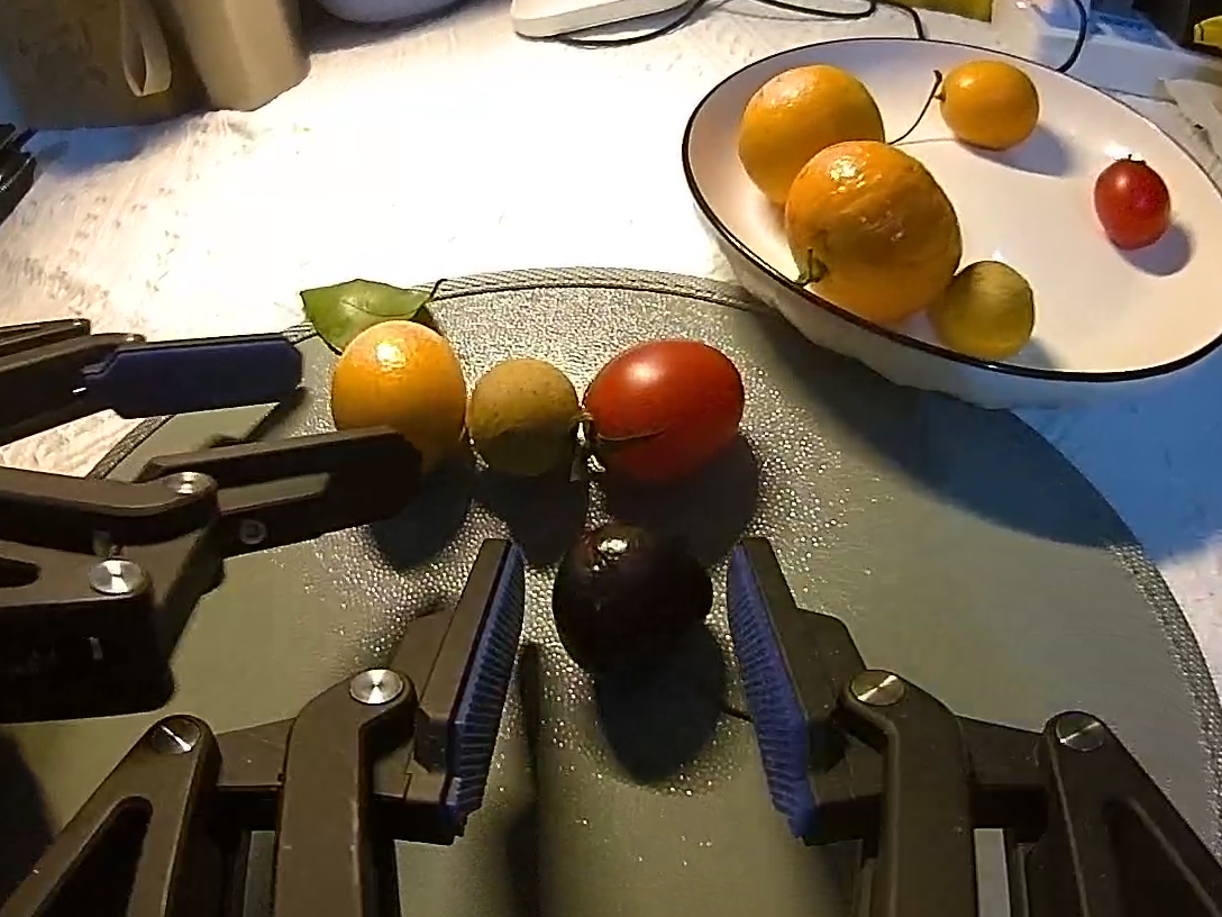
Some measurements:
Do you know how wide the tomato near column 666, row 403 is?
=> 1.2 inches.
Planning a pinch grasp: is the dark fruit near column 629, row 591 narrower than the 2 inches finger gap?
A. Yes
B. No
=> A. Yes
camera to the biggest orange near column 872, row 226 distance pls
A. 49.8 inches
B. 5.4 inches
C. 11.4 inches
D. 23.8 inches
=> B. 5.4 inches
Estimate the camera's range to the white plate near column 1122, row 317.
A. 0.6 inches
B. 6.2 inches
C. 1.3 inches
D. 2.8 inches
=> B. 6.2 inches
